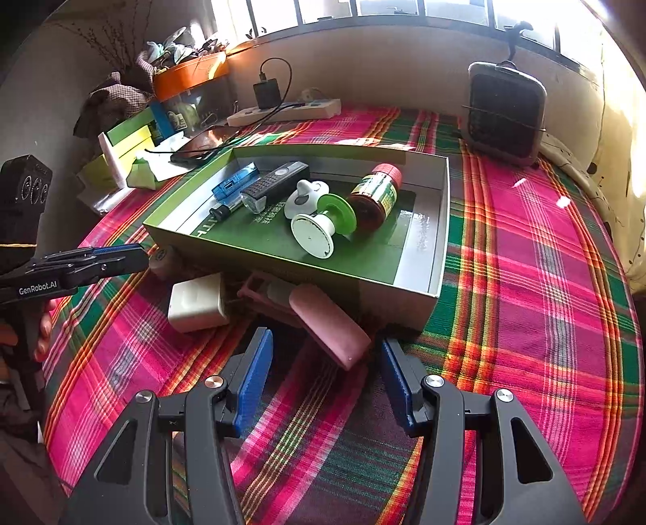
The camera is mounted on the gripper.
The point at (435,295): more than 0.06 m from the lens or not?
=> yes
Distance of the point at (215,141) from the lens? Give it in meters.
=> 0.38 m
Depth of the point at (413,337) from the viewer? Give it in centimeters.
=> 13 cm
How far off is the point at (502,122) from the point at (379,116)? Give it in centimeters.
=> 23 cm
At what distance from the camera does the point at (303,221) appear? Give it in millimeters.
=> 154 mm
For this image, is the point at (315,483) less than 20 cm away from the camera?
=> yes
